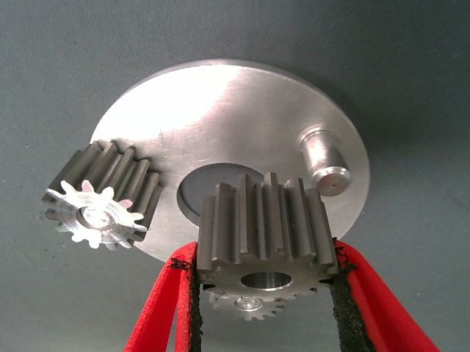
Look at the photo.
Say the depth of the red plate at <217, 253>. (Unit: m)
I don't see any red plate in this image.
Where in the image can you see a smaller gear?
<265, 231>
distance camera the round metal plate at <221, 117>
(Unit: m)
Looks like 0.114 meters.
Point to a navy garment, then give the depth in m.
I can't find the navy garment in this picture.
Determine the physical width of the bare pin. (Unit: m)
Close to 0.014 meters.
